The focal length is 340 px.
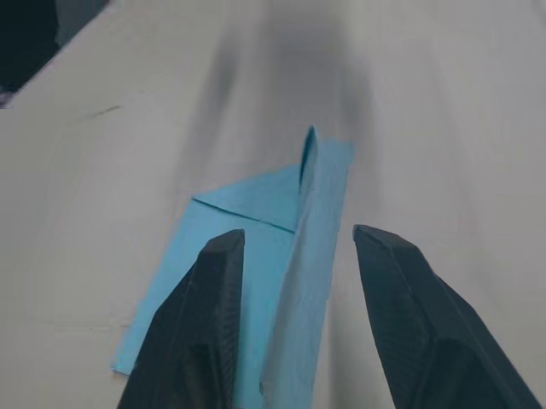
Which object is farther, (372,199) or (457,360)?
(372,199)

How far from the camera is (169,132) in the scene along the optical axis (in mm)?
150

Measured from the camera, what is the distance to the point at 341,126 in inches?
6.74

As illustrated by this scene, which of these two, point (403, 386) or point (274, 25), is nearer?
point (403, 386)

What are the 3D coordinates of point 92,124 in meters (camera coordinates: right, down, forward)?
(-0.079, -0.034, 0.145)

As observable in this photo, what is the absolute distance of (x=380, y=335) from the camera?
3.11 inches

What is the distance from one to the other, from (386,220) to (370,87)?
0.299 ft

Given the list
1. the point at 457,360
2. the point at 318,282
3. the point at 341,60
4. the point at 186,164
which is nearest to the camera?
the point at 457,360

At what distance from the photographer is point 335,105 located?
0.588 ft

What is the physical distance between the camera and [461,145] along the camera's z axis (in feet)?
0.60

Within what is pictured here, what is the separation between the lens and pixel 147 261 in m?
0.12

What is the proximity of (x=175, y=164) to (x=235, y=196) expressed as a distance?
29 millimetres

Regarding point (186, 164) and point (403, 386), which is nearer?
point (403, 386)

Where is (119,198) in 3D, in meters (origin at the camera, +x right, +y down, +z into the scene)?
(-0.059, -0.001, 0.129)

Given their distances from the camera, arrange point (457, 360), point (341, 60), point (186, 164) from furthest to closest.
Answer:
point (341, 60)
point (186, 164)
point (457, 360)

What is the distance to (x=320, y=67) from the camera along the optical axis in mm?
194

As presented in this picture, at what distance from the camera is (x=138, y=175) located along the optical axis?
136mm

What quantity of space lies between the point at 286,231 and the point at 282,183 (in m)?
0.03

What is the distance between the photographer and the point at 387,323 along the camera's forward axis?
0.242 feet

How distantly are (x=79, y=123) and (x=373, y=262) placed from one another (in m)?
0.13

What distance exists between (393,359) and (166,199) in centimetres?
9.9

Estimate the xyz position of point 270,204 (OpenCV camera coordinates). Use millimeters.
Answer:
(-1, 1, 139)
